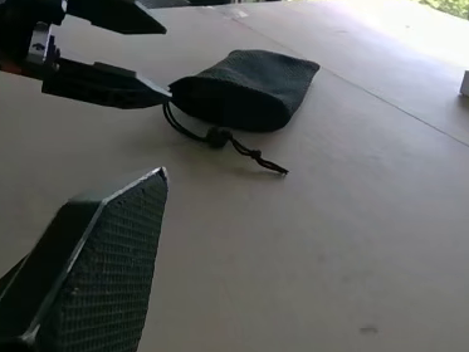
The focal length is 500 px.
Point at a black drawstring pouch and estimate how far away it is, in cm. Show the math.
Position in the image: (254, 91)
Opposite edges: (176, 81), (291, 116)
Apparent size = √((291 − 176)² + (116 − 81)²) = 120 px
Actual size ≈ 9.5 cm
Distance = focal length × actual size ÷ apparent size = 500 × 9.5 ÷ 120 = 39.6 cm
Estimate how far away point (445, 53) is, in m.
0.65
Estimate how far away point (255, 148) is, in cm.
37.6
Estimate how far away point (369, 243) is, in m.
0.29
